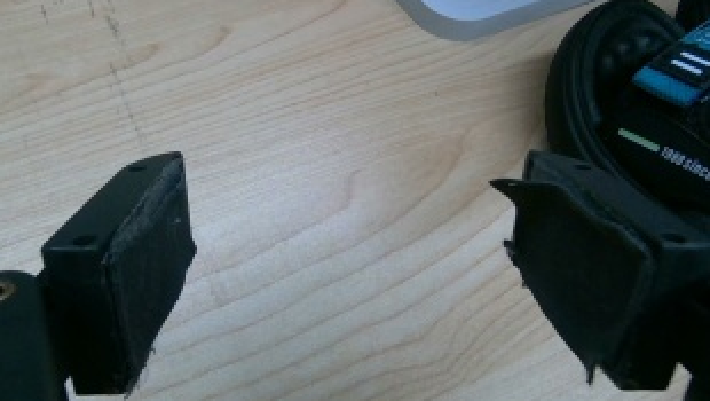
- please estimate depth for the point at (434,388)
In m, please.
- I'd estimate 0.157 metres.
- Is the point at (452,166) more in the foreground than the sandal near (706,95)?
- nope
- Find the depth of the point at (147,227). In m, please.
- Looks like 0.081 metres.
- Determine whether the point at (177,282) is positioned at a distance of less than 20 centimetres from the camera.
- yep
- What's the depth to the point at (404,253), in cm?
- It's about 18.0 centimetres away.
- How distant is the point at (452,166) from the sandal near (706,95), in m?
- roughly 0.085 metres
